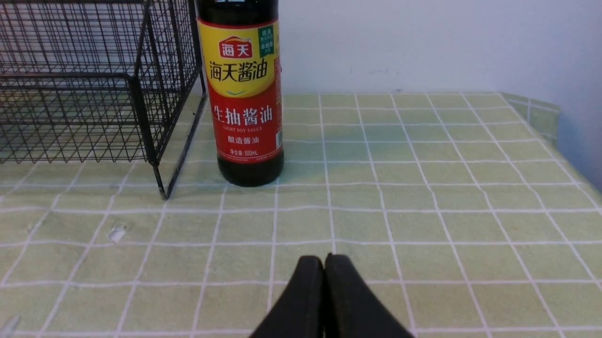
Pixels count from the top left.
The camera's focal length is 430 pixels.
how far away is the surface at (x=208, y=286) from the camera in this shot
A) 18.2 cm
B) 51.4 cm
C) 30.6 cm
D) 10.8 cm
C) 30.6 cm
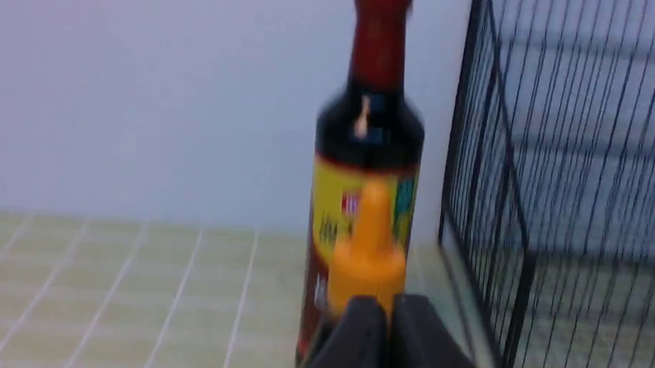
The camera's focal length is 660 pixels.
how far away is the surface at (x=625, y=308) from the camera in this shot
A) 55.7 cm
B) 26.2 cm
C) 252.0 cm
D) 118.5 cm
A) 55.7 cm
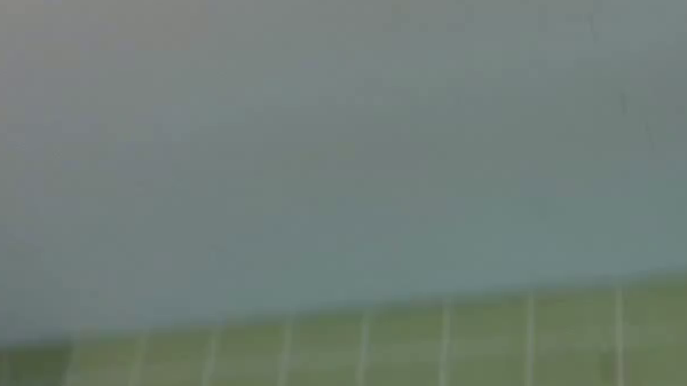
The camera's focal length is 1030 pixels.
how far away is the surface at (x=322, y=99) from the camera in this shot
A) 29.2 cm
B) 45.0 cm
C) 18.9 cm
B) 45.0 cm
